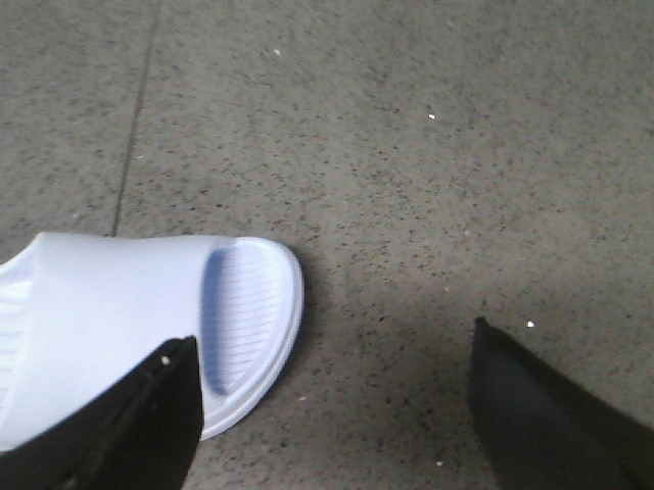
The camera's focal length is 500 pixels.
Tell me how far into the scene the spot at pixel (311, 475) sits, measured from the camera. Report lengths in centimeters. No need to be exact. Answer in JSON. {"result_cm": 25}
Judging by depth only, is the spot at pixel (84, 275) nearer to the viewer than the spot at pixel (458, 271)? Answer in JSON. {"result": true}
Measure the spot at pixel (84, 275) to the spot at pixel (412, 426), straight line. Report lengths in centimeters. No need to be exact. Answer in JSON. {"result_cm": 18}
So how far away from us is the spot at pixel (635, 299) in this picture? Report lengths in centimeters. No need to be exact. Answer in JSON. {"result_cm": 29}
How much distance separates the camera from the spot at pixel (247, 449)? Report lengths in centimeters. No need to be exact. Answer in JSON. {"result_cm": 25}
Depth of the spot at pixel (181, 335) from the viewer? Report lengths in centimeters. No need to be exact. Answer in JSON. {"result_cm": 24}
